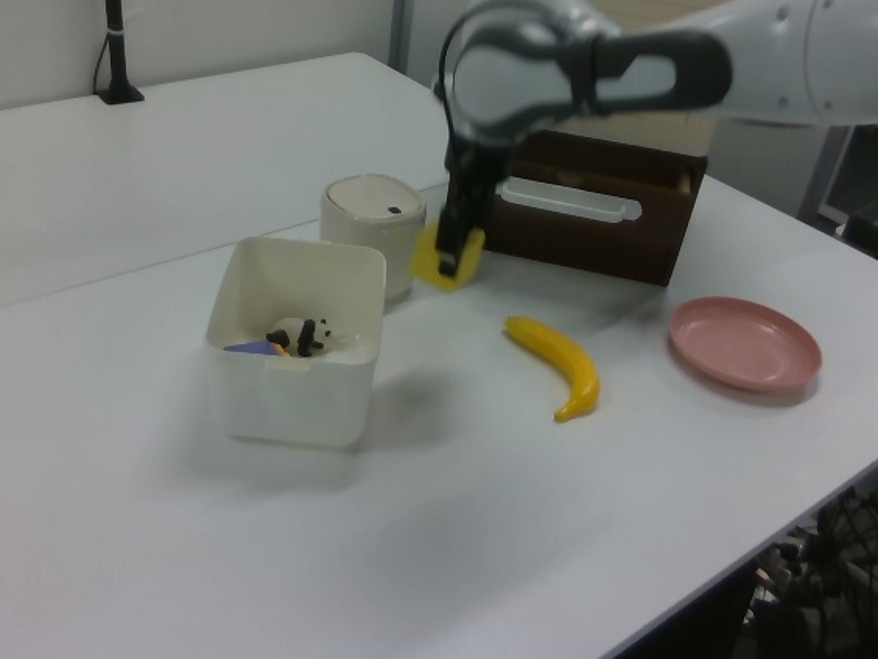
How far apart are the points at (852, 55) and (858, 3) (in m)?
0.035
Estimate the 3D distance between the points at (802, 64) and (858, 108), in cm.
4.8
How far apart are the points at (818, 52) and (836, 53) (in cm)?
1.3
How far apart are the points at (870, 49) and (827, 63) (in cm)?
2.9
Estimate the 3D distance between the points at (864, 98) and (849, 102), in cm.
1.1
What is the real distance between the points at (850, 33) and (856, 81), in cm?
3.3
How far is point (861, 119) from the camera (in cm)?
67.0
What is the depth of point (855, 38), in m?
0.637
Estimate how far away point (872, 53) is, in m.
0.631
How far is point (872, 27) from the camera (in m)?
0.630
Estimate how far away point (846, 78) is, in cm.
64.9
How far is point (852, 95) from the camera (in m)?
0.654
